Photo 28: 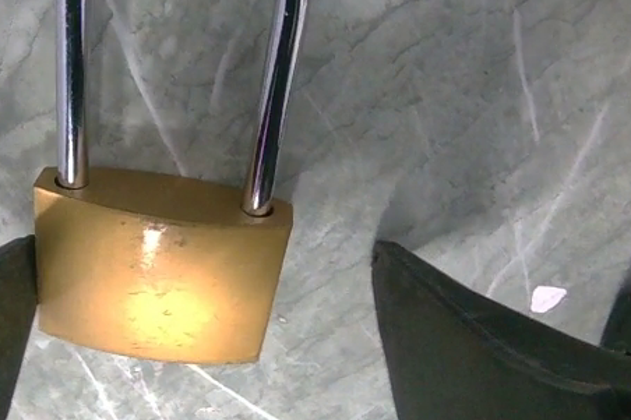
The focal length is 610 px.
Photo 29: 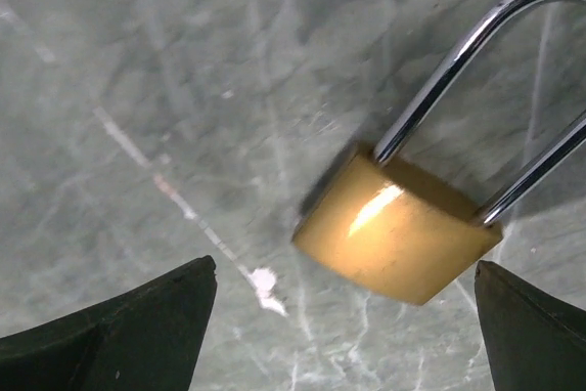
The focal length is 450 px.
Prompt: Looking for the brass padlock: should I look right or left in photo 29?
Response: right

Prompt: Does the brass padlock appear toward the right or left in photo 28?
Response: left

